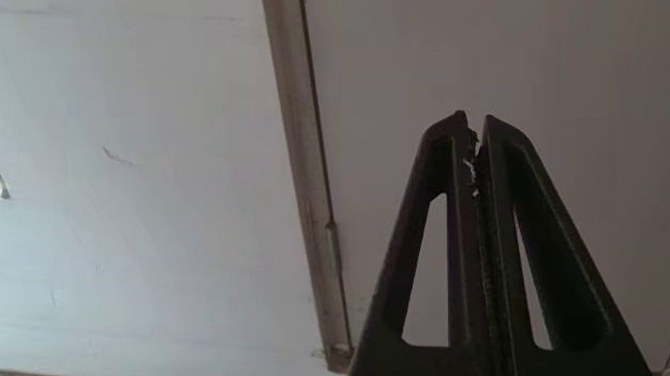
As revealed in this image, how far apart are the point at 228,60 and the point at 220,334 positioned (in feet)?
1.715

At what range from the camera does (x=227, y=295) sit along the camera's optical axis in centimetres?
105.7

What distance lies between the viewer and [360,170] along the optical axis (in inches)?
34.82

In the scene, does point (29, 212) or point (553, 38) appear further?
point (29, 212)

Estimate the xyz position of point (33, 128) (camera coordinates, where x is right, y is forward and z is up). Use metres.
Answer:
(-0.361, 0.890, 0.074)

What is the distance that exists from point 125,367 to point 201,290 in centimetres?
29.3

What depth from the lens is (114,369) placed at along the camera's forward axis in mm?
1262

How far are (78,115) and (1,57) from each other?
0.100 metres

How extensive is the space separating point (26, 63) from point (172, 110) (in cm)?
16.6

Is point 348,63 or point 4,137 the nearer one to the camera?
point 348,63

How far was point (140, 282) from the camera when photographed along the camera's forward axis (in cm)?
107.1

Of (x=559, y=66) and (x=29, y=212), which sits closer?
(x=559, y=66)

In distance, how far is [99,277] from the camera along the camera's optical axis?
3.547 feet

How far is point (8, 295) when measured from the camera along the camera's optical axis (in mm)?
1159

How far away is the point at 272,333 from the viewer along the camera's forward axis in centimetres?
110.6

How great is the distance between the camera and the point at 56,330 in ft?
3.952

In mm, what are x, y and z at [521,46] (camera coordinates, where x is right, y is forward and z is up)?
(197, 717, 150)

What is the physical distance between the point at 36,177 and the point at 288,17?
42.2 cm

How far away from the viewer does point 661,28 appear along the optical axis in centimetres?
66.9

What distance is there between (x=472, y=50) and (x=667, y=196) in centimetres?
31.1

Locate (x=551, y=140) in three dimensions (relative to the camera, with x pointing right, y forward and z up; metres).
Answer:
(0.251, 0.786, 0.055)
